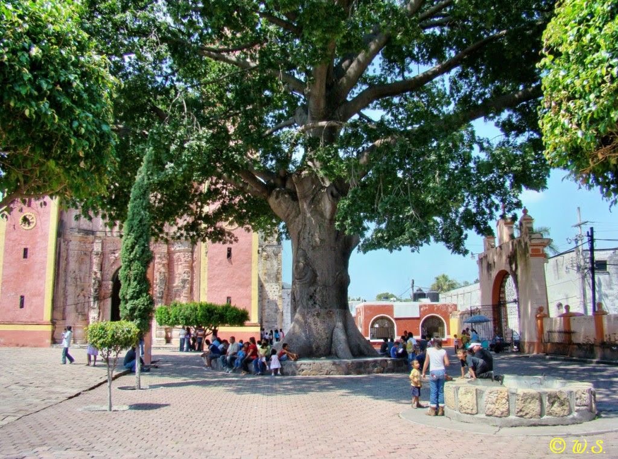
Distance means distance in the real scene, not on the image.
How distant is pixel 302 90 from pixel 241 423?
34.4 feet

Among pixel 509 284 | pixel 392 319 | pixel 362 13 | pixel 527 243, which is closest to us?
pixel 362 13

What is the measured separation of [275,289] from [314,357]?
23.1 meters

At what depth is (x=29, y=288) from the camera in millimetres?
32219

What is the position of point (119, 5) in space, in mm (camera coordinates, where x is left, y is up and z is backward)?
(4875, 5751, -14141)

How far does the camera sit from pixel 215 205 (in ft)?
104

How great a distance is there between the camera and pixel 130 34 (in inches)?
569

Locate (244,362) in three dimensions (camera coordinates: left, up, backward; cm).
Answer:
(198, -405, -1678)

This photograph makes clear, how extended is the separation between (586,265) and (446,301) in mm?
21352

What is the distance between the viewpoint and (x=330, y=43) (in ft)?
43.9

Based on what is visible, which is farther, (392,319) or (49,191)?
(392,319)

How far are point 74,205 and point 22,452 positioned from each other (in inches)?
345

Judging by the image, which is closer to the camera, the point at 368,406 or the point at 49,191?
the point at 49,191

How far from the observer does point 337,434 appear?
7.56 meters

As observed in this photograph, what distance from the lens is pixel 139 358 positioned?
12.2 m

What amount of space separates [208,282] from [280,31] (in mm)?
20879

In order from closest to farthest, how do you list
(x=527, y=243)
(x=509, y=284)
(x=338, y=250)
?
(x=338, y=250), (x=527, y=243), (x=509, y=284)

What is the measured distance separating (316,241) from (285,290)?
97.4 feet

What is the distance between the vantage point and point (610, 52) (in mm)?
5742

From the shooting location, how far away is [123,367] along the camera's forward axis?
1755 cm

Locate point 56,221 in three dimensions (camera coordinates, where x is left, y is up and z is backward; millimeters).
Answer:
(15325, 513, -33406)

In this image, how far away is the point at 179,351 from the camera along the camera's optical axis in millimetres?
29078
